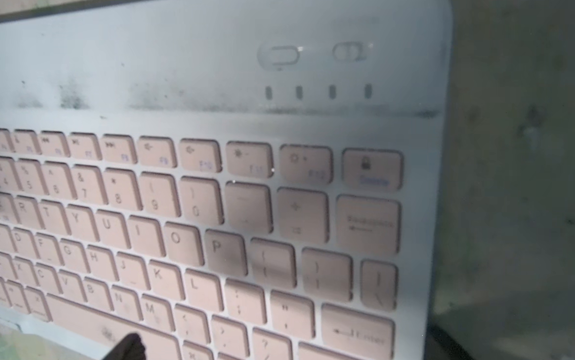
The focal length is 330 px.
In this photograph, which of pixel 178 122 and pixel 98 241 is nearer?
pixel 178 122

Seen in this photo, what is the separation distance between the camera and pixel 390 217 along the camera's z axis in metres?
0.089

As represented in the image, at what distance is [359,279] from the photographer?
9.9 centimetres

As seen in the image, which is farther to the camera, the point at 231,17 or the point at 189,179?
the point at 189,179

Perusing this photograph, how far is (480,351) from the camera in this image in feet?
0.311

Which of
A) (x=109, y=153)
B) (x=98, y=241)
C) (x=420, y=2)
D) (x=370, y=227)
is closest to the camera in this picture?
(x=420, y=2)

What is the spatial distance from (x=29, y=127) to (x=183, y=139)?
0.247ft

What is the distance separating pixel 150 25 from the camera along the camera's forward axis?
9.2 cm

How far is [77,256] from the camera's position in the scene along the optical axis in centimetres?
14.7

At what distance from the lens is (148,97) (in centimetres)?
10.2

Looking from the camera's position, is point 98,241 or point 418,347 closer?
point 418,347

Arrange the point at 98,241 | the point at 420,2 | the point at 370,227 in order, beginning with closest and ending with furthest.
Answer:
the point at 420,2 → the point at 370,227 → the point at 98,241

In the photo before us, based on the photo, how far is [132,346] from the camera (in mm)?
90

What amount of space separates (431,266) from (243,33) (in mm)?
76

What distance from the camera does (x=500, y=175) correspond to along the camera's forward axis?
76mm

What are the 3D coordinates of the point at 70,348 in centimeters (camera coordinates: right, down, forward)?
(-11.9, 8.5, 18.1)

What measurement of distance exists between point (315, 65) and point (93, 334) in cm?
16.7

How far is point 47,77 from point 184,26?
2.51 inches

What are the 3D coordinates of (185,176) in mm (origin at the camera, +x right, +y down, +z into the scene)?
(-34, -1, 107)

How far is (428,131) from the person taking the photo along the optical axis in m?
0.078

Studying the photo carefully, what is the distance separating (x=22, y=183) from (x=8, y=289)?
80 millimetres

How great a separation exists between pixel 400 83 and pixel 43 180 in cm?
14.5

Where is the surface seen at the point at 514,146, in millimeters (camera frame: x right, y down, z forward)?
(49, -7, 73)
